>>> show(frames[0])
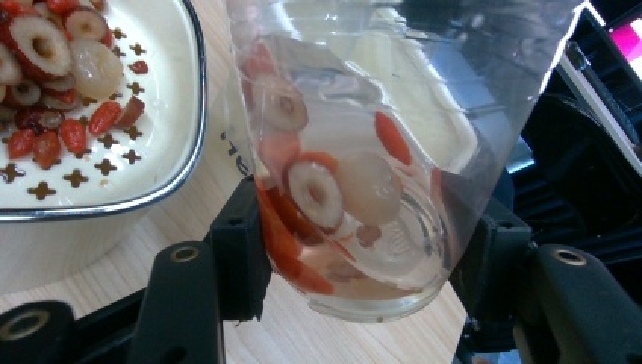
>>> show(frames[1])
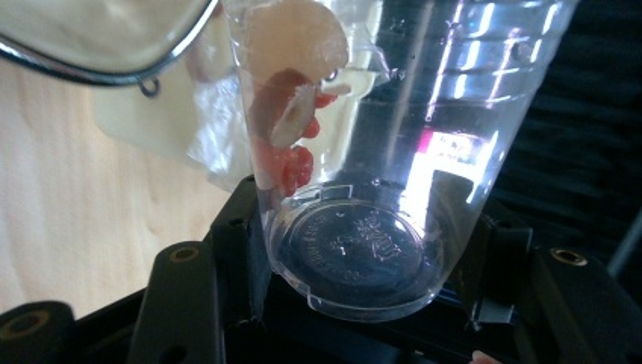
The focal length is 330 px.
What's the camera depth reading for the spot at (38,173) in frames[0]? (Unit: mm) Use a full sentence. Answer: Measured from the camera, the spot at (38,173) in frames[0] is 120 mm away.
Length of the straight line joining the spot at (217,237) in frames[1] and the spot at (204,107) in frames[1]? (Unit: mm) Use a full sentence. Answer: Going straight from the spot at (217,237) in frames[1] to the spot at (204,107) in frames[1] covers 120 mm.
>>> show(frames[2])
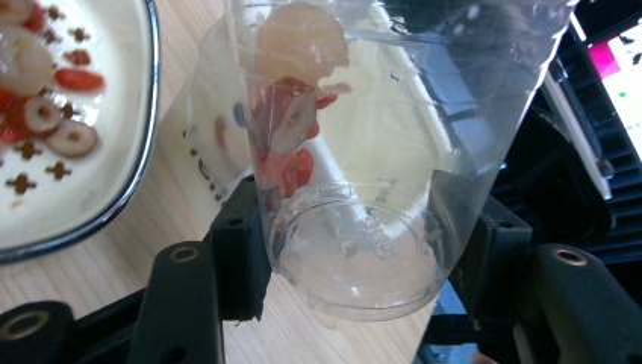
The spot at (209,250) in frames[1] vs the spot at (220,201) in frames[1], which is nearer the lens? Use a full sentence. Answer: Looking at the spot at (209,250) in frames[1] and the spot at (220,201) in frames[1], what sits nearer the lens is the spot at (209,250) in frames[1].
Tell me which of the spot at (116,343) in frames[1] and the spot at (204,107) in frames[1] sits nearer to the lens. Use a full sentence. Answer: Between the spot at (116,343) in frames[1] and the spot at (204,107) in frames[1], the one closer to the camera is the spot at (116,343) in frames[1].
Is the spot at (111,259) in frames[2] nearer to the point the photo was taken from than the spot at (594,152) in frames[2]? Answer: yep
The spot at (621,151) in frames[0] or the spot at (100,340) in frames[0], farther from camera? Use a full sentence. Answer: Between the spot at (621,151) in frames[0] and the spot at (100,340) in frames[0], the more distant from the lens is the spot at (621,151) in frames[0].
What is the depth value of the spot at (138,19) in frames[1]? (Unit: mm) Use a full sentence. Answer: The picture puts the spot at (138,19) in frames[1] at a depth of 96 mm.
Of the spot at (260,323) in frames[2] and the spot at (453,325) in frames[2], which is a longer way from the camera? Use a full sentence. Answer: Of the spot at (260,323) in frames[2] and the spot at (453,325) in frames[2], the more distant from the viewpoint is the spot at (453,325) in frames[2].
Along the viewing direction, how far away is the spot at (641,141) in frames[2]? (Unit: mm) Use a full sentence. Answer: The spot at (641,141) in frames[2] sits 1493 mm from the camera.
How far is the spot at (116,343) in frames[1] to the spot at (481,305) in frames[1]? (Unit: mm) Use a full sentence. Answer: In the real scene, the spot at (116,343) in frames[1] and the spot at (481,305) in frames[1] are separated by 78 mm, point to point.
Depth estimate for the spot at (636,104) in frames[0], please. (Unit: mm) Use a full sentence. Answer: The estimated depth of the spot at (636,104) in frames[0] from the camera is 1419 mm.
